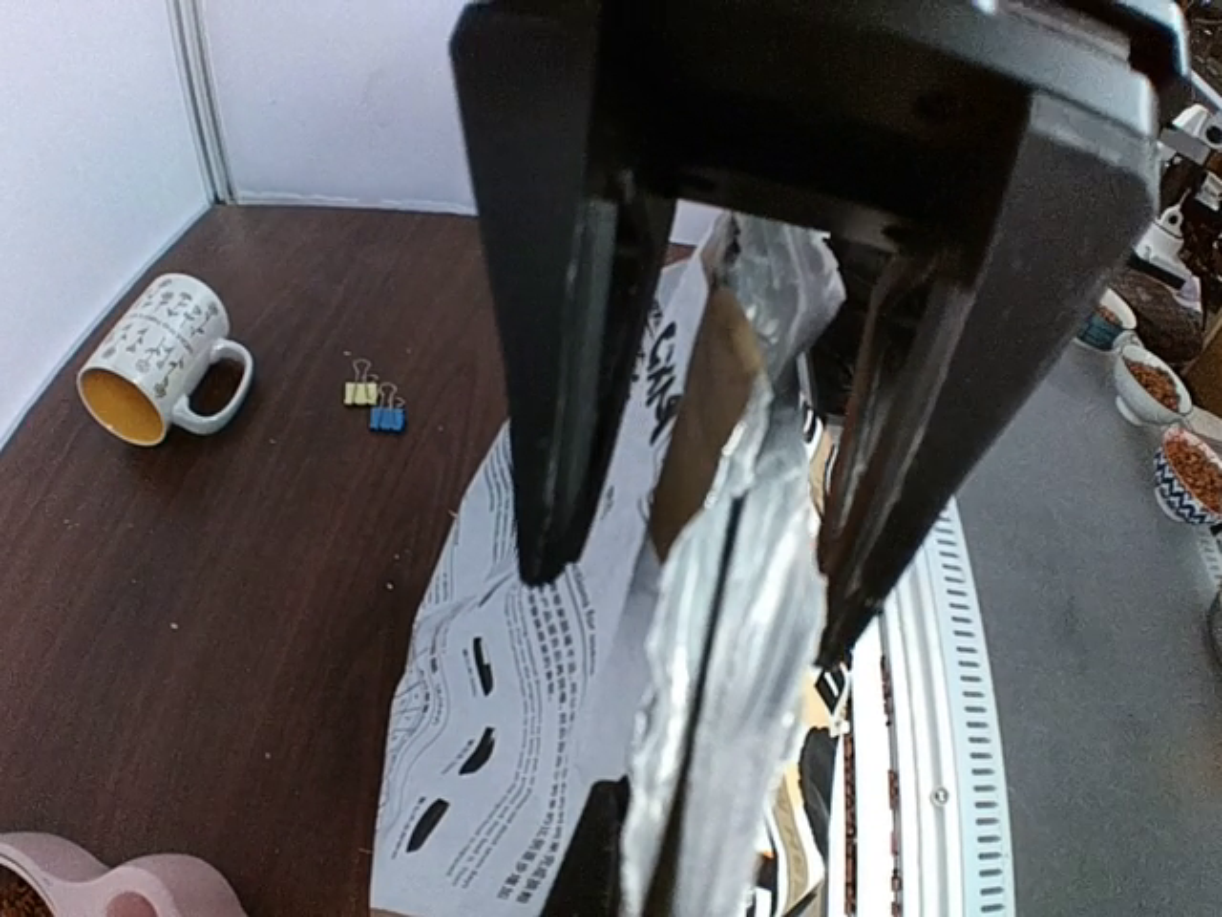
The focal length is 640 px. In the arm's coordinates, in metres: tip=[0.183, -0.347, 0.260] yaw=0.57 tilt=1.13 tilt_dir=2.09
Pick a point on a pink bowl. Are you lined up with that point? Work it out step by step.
Pink bowl: pixel (167, 883)
Going straight down, the gripper lands at: (582, 894)
Offset right in the image ≈ -0.201 m
Offset up in the image ≈ -0.032 m
Image right, in the arm's axes = (cos(yaw), sin(yaw)) = (cos(0.57), sin(0.57)) = (0.842, 0.540)
Image up, in the arm's axes = (-sin(yaw), cos(yaw)) = (-0.540, 0.842)
Move = offset right * image right + offset up * image up = -0.201 * (0.842, 0.540) + (-0.032) * (-0.540, 0.842) = (-0.152, -0.135) m
Goal = tip + move = (0.183, -0.347) + (-0.152, -0.135) = (0.031, -0.482) m
Length of the move = sqrt((-0.152)^2 + (-0.135)^2) = 0.203 m
Lined up (within 0.02 m)? 0.203 >= 0.02, so no
